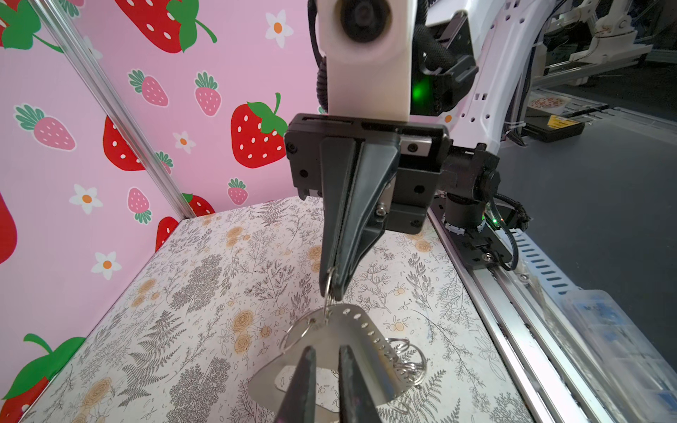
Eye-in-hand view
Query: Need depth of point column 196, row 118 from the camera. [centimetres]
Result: About 65.0 cm from the camera.
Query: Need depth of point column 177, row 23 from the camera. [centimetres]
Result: About 53.4 cm from the camera.
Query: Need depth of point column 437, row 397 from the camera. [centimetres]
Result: About 26.9 cm from the camera.
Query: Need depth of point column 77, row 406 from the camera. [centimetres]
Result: About 36.6 cm from the camera.
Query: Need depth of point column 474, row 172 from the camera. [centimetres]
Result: About 35.7 cm from the camera.
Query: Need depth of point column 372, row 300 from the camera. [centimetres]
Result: About 38.3 cm from the camera.
